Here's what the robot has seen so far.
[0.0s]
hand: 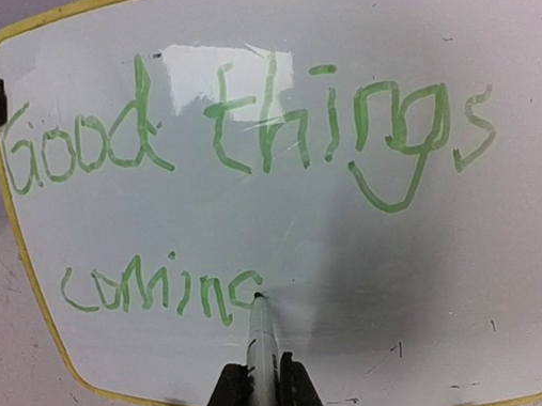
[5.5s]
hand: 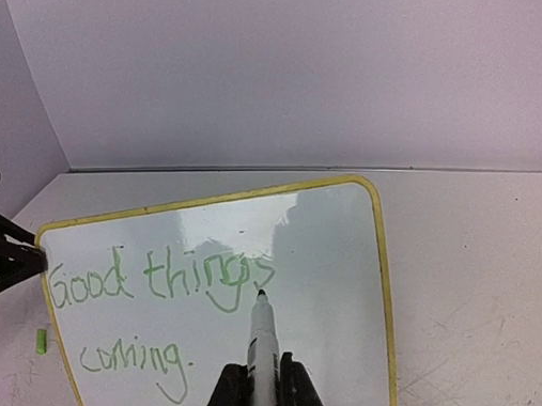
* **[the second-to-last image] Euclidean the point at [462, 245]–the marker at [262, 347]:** 3.3in
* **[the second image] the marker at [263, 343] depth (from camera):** 4.2in
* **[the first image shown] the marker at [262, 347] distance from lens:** 4.1in
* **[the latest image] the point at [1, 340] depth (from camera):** 16.6in
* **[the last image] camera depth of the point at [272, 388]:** 3.4in
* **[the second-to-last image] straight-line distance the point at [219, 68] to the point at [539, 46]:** 4.5in
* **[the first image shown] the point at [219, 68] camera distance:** 4.7in
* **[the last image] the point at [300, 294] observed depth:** 10.5in
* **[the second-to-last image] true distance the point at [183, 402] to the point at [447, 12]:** 8.5in
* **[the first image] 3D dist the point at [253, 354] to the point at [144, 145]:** 3.3in
